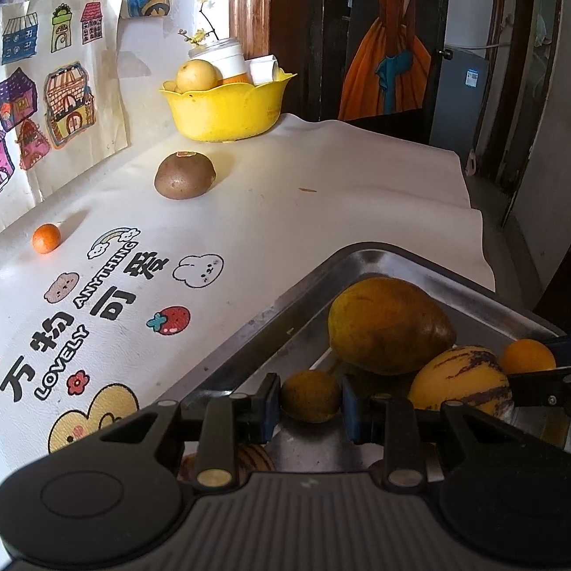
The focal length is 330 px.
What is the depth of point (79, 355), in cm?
18.2
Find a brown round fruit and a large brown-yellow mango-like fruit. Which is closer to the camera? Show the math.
Brown round fruit: at (186, 173), depth: about 29.4 cm
Large brown-yellow mango-like fruit: at (386, 328), depth: about 15.4 cm
Depths: 15.4 < 29.4
Closer: large brown-yellow mango-like fruit
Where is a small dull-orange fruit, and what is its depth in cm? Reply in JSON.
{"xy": [47, 236], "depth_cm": 24.8}
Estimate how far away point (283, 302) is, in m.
0.203
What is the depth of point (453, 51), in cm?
122.2
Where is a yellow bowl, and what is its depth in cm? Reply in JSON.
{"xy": [230, 112], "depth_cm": 38.2}
